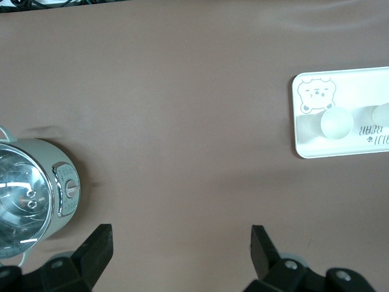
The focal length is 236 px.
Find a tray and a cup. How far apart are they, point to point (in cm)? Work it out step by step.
Tray: pixel (340, 149), depth ≈ 62.2 cm
Cup: pixel (335, 123), depth ≈ 53.5 cm
Difference in the image plane ≈ 8.7 cm
Depth difference = 62.2 - 53.5 = 8.7 cm
Distance = √(difference in the image plane² + depth difference²) = √(8.7² + 8.7²) = 12.3 cm
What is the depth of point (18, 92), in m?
0.594
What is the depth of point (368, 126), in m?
0.623
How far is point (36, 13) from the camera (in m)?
0.585
